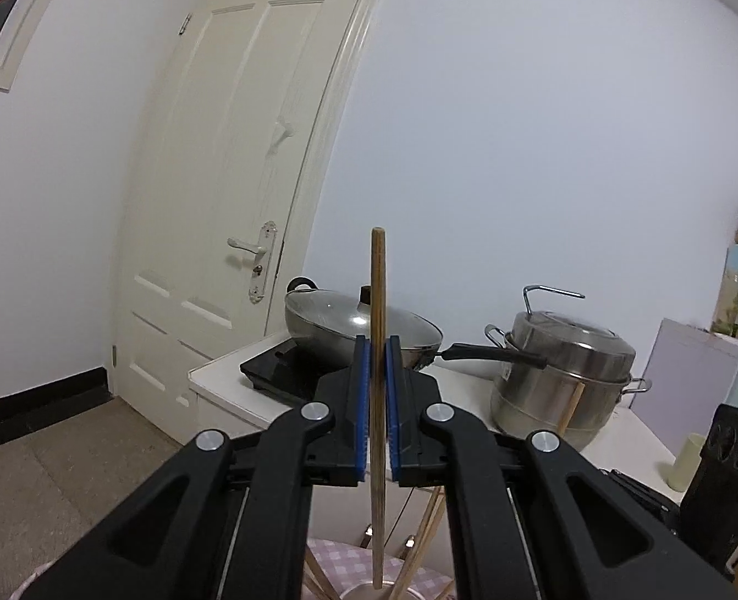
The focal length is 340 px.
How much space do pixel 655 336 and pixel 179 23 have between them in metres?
2.209

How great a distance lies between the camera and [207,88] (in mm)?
969

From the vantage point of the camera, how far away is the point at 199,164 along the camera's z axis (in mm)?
1012

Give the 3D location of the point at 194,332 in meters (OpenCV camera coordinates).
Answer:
(-0.623, 0.132, 1.109)

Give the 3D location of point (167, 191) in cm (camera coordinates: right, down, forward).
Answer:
(-75.8, -38.4, 106.3)

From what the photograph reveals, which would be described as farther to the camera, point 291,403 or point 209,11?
point 209,11

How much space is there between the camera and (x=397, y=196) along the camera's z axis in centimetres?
86.6

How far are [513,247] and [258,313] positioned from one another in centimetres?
76.2

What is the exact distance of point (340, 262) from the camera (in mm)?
930

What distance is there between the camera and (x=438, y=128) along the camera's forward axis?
81.1 centimetres

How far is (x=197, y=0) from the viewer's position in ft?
3.149

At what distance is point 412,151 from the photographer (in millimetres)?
838

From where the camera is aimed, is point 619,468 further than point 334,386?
Yes

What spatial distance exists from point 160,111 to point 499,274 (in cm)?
138.2

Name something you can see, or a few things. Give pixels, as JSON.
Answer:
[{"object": "pink checked cloth", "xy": [342, 554]}]

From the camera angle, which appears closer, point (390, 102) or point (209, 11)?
point (390, 102)

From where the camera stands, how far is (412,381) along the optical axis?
0.321 ft

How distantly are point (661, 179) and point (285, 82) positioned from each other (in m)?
1.201
